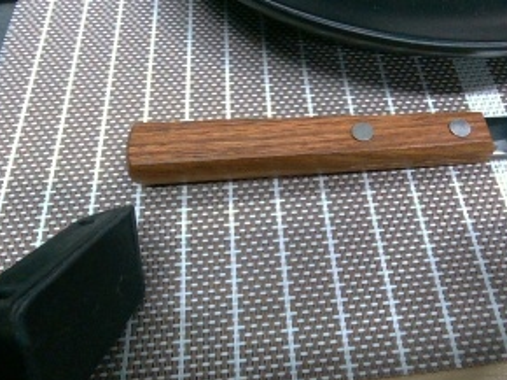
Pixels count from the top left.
End to end, the wooden handle @ (228, 149) spans about 9.7 centimeters.
The camera depth at the black plate @ (437, 27) is 10.7 centimeters.
In reality, the wooden handle @ (228, 149) is 1.5 centimeters wide.
The distance between the lens and the wooden handle @ (228, 149) is 9.8 centimeters.
